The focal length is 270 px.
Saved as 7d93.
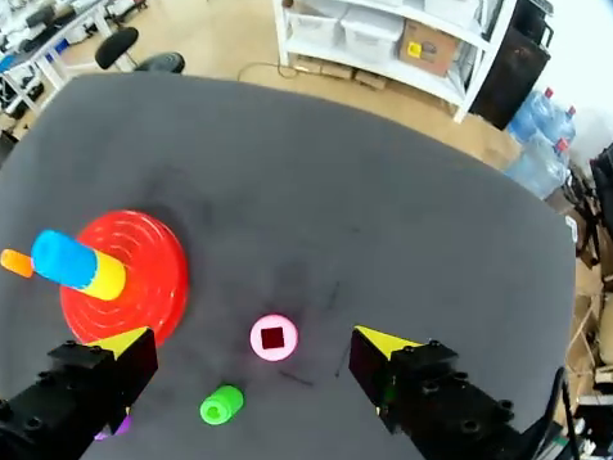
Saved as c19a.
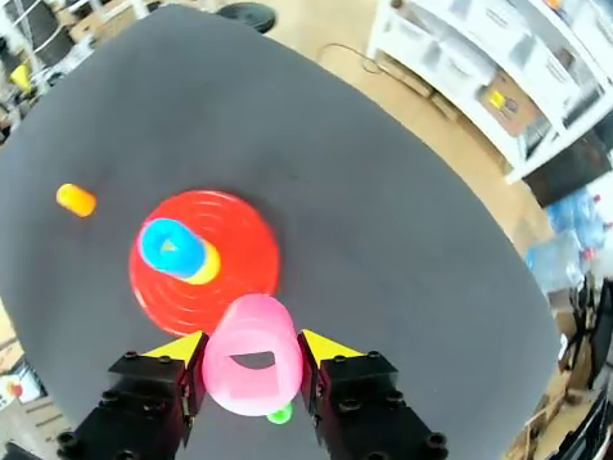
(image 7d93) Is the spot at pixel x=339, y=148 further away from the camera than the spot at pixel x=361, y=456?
Yes.
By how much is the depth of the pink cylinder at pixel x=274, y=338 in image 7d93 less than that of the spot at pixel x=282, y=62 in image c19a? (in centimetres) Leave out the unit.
18.7
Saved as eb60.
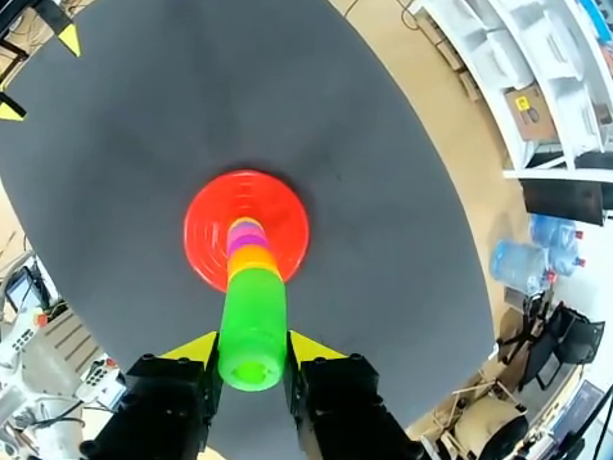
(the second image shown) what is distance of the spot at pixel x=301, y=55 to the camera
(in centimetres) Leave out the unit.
39.4
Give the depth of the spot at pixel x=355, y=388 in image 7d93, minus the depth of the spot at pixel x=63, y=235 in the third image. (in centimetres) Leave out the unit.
-8.4
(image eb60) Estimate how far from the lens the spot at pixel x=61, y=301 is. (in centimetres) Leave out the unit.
66.7
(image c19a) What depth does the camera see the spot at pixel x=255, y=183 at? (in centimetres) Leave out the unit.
32.5
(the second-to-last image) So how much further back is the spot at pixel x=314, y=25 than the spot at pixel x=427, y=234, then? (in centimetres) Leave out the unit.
113.6
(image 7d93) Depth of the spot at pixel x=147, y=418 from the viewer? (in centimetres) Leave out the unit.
19.8
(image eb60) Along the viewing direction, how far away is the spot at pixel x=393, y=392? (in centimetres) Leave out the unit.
47.2
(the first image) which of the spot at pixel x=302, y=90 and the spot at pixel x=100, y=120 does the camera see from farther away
spot at pixel x=302, y=90
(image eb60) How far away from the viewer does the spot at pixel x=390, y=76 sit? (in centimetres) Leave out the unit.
38.8
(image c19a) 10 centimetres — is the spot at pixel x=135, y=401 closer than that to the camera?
Yes.
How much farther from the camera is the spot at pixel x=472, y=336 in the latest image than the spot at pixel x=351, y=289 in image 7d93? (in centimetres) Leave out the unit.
23.8
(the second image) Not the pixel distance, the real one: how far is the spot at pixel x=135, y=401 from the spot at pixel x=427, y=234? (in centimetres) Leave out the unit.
35.1
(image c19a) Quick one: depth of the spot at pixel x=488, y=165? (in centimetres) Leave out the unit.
128.8
